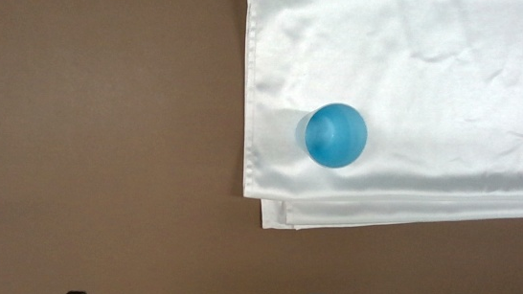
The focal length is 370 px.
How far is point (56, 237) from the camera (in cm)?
52.8
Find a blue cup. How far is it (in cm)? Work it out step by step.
Location: (335, 131)
Opposite edges: (335, 103), (335, 167)
Size in the image = 167 − 103 = 64 px
Physical size ≈ 7.4 cm
Depth = focal length × physical size ÷ size in the image = 370 × 7.4 ÷ 64 = 42.8 cm
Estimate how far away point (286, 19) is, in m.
0.48
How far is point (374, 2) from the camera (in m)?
0.49
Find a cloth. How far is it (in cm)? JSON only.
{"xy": [405, 38], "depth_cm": 49.5}
